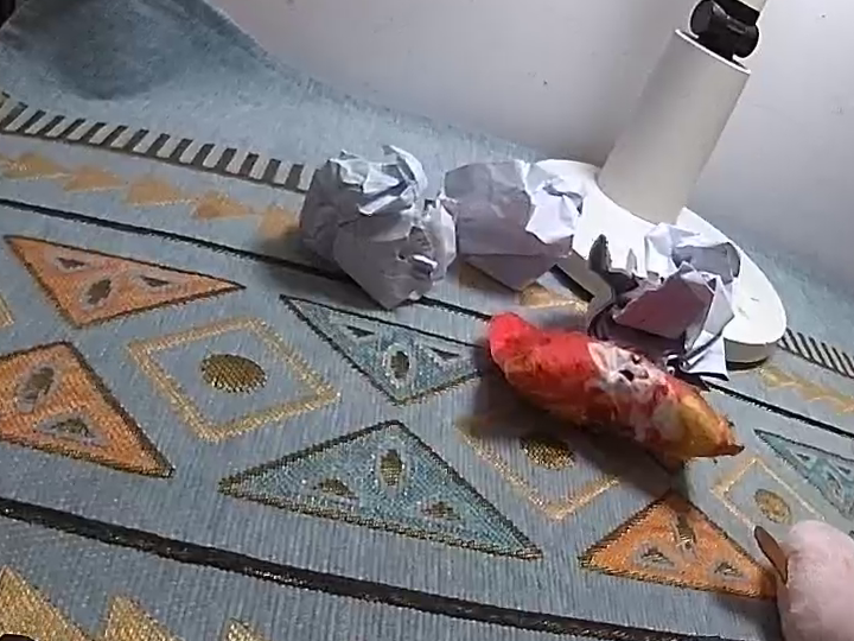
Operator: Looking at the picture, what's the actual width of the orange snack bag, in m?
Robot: 0.026 metres
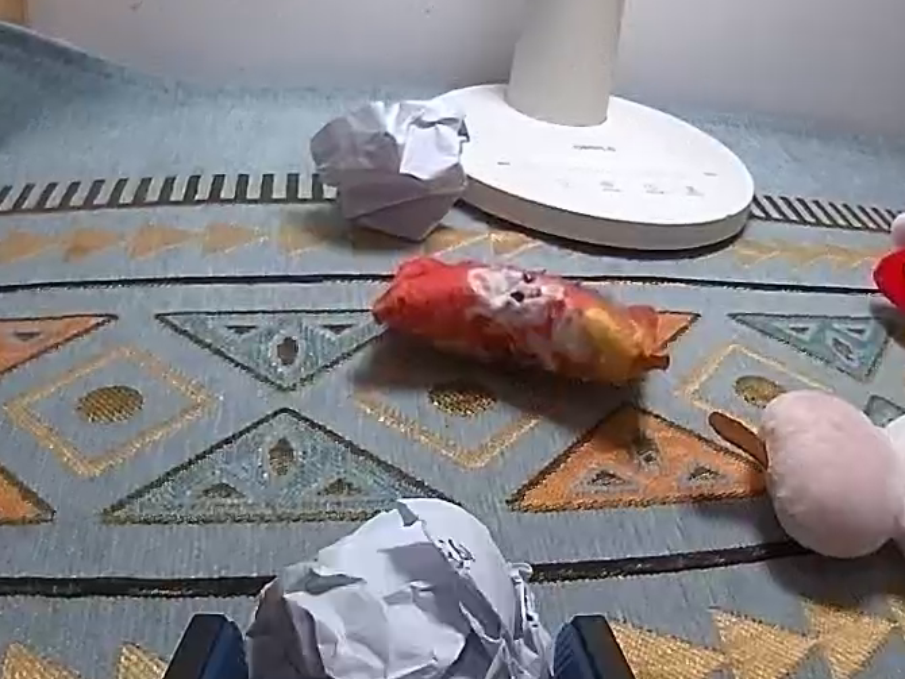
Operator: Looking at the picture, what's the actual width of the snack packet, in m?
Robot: 0.027 metres
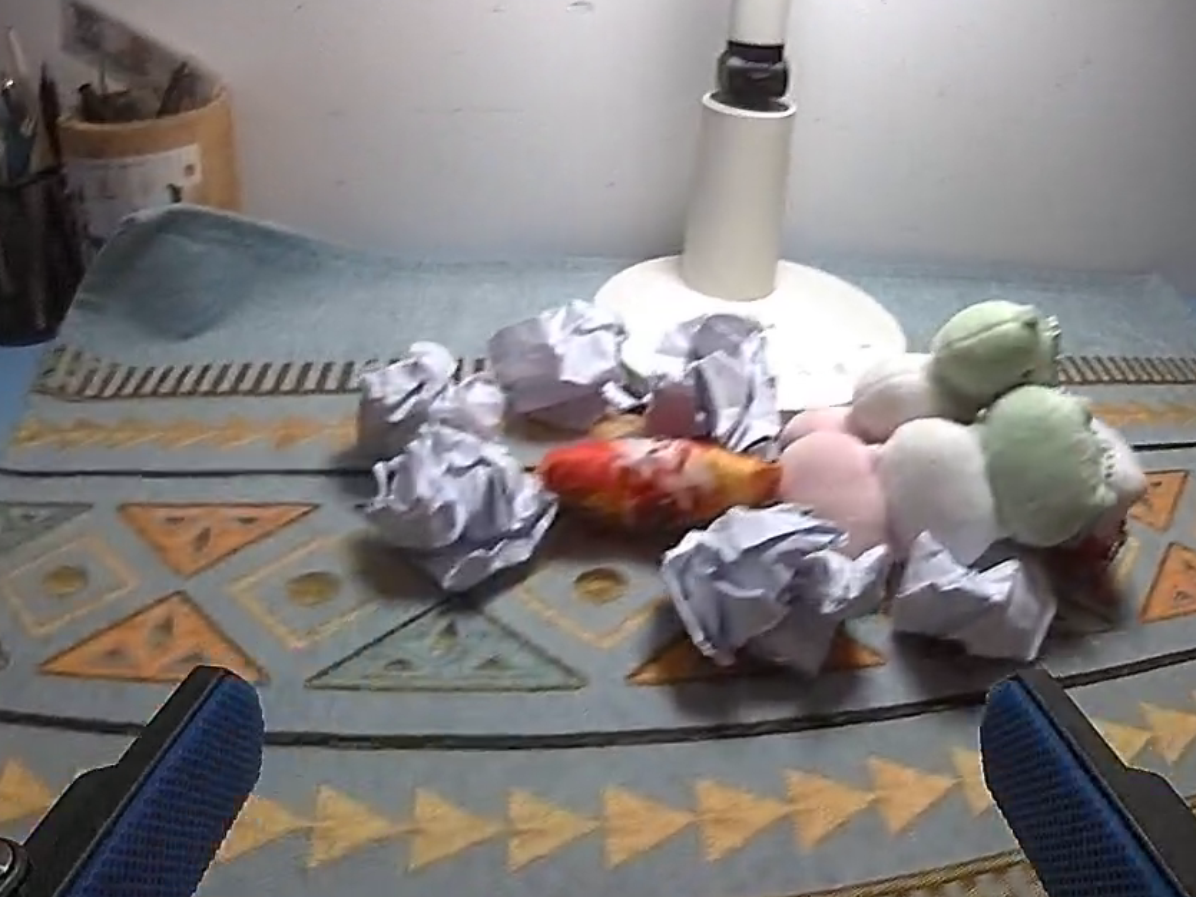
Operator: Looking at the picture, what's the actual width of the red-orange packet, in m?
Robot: 0.030 metres
